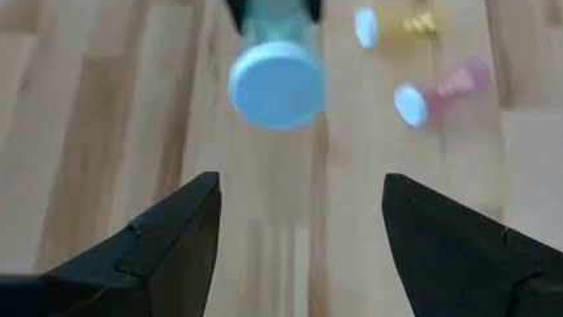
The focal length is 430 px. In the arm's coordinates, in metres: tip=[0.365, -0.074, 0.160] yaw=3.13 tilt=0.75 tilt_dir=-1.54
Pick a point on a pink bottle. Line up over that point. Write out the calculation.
Pink bottle: pixel (423, 101)
Where the gripper would land: (298, 256)
Gap right in the picture ~ 0.082 m
Gap up in the picture ~ 0.093 m
Picture right, in the arm's axes = (cos(yaw), sin(yaw)) = (cos(3.13), sin(3.13)) = (-1.000, 0.012)
Picture up, in the arm's axes = (-sin(yaw), cos(yaw)) = (-0.012, -1.000)
Move = gap right * picture right + gap up * picture up = 0.082 * (-1.000, 0.012) + 0.093 * (-0.012, -1.000) = (-0.083, -0.092) m
Goal = tip + move = (0.365, -0.074) + (-0.083, -0.092) = (0.282, -0.166) m
Length of the move = sqrt((-0.083)**2 + (-0.092)**2) = 0.124 m
Lined up already (within 0.02 m)? 0.124 >= 0.02, so no
